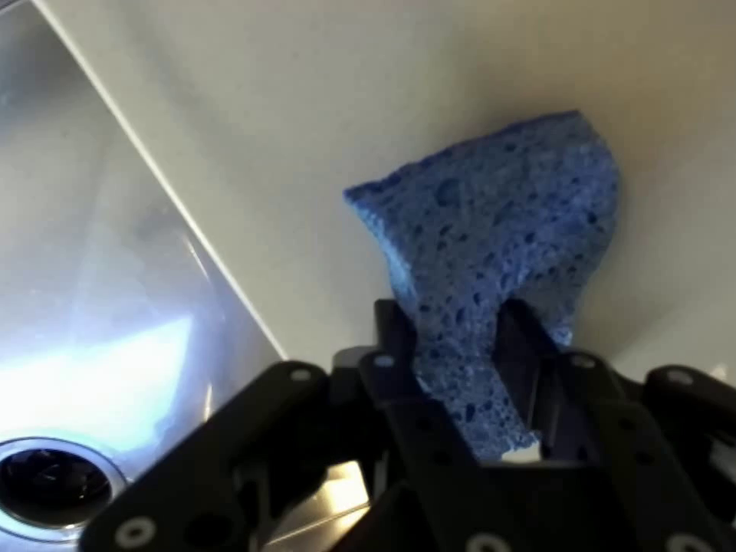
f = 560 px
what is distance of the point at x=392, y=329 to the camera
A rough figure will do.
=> Looking through the camera, the point at x=392, y=329 is about 0.15 metres away.
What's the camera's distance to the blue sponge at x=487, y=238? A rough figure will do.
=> The scene depth at the blue sponge at x=487, y=238 is 0.14 metres.
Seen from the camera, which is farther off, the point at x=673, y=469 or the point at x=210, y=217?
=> In this photo, of the point at x=673, y=469 and the point at x=210, y=217, the more distant one is the point at x=210, y=217.
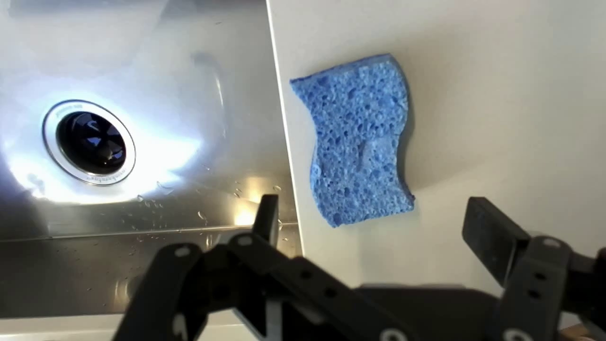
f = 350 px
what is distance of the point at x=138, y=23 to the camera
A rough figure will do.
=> Looking through the camera, the point at x=138, y=23 is about 0.37 metres away.
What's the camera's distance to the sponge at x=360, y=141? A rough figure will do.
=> The scene depth at the sponge at x=360, y=141 is 0.23 metres.
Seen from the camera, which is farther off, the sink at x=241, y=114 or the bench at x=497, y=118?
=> In this photo, of the sink at x=241, y=114 and the bench at x=497, y=118, the more distant one is the sink.
